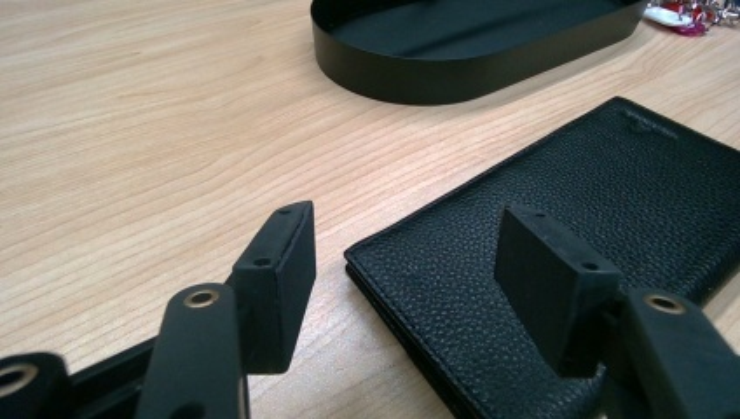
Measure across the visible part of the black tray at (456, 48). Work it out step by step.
Actual size ≈ 19.9 cm
Edge pixels: (316, 52), (589, 52)
Apparent size = 589 - 316 = 273 px
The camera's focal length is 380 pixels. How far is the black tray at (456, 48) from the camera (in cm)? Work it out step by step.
Distance = focal length × actual size / apparent size = 380 × 19.9 / 273 = 27.7 cm
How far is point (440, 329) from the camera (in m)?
0.128
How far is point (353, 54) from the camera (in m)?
0.228
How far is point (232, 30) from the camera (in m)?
0.305
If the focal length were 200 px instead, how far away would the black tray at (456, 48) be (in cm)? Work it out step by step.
Distance = focal length × actual size / apparent size = 200 × 19.9 / 273 = 14.6 cm
